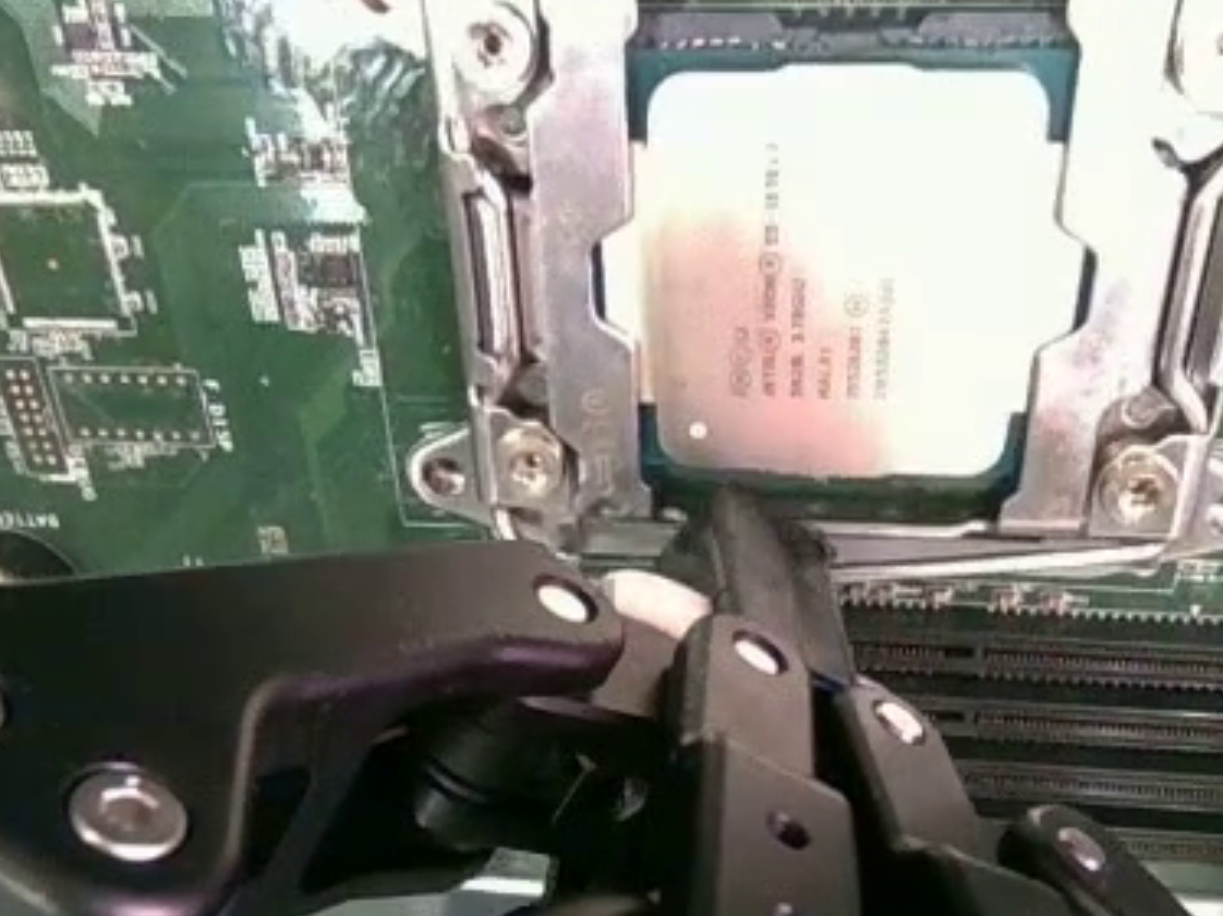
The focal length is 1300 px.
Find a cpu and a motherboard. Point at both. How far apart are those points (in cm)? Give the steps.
Cpu: pixel (848, 260), depth ≈ 13.4 cm
Motherboard: pixel (11, 253), depth ≈ 15.5 cm
Difference across the image ≈ 9.8 cm
Depth difference = 15.5 − 13.4 = 2.1 cm
Total distance = √(difference across the image² + depth difference²) = √(9.8² + 2.1²) = 10.0 cm
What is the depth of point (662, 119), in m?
0.13
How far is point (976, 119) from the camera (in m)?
0.12
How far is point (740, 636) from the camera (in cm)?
12.1
